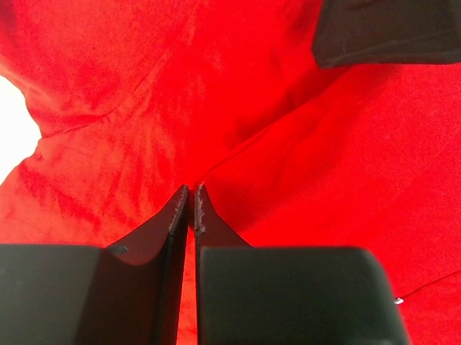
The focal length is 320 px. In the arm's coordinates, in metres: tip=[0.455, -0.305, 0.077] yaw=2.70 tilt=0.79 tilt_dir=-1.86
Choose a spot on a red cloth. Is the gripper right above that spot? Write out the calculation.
Red cloth: pixel (165, 75)
Going straight down, the gripper lands at: (209, 171)
Offset right in the image ~ -0.028 m
Offset up in the image ~ 0.062 m
Image right, in the arm's axes = (cos(yaw), sin(yaw)) = (cos(2.70), sin(2.70)) = (-0.904, 0.427)
Image up, in the arm's axes = (-sin(yaw), cos(yaw)) = (-0.427, -0.904)
Move = offset right * image right + offset up * image up = -0.028 * (-0.904, 0.427) + 0.062 * (-0.427, -0.904) = (-0.001, -0.068) m
Goal = tip + move = (0.455, -0.305) + (-0.001, -0.068) = (0.454, -0.373) m
Length of the move = sqrt((-0.001)**2 + (-0.068)**2) = 0.068 m
Lined up (within 0.02 m)? 0.068 >= 0.02, so no
